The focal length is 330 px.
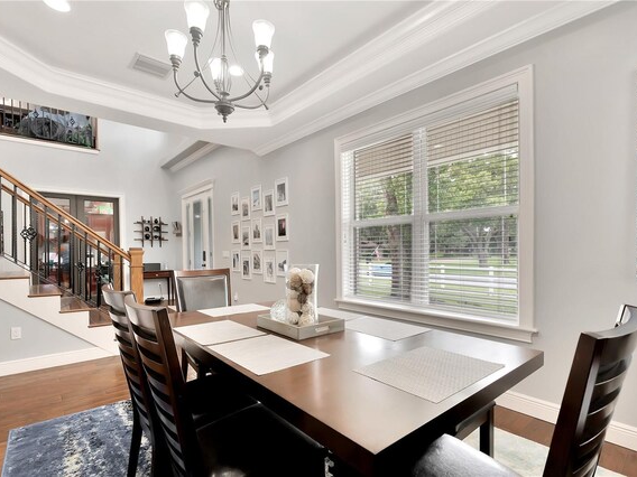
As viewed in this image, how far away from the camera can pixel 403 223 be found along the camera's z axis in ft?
9.70

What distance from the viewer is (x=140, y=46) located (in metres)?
2.67

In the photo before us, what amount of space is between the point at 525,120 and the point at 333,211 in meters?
1.94

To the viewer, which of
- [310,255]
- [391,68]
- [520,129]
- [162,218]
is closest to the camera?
[520,129]

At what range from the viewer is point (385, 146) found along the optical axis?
3.10 m

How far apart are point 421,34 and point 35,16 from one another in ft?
8.64

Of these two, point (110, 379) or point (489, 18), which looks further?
point (110, 379)

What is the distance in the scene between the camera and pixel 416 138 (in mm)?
2822

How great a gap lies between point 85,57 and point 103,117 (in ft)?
2.85

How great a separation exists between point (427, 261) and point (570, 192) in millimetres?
1106

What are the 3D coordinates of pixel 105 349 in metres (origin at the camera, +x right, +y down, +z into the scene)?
(-2.30, 1.21, 3.70)

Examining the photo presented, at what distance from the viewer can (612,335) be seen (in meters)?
0.64

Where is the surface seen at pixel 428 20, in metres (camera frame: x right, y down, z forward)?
(0.73, -1.44, 2.18)

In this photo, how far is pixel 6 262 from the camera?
4450 mm

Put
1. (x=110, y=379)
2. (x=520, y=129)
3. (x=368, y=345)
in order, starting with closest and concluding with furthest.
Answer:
1. (x=368, y=345)
2. (x=520, y=129)
3. (x=110, y=379)

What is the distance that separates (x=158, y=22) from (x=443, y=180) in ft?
7.87

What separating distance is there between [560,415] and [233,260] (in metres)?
5.11

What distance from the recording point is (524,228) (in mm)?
2141

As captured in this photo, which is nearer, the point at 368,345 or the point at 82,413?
the point at 368,345

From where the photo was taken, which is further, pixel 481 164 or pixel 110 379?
pixel 110 379

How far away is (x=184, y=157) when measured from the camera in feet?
21.3

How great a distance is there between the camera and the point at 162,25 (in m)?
2.43

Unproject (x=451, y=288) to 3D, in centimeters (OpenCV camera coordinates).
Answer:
(105, 39, 259)
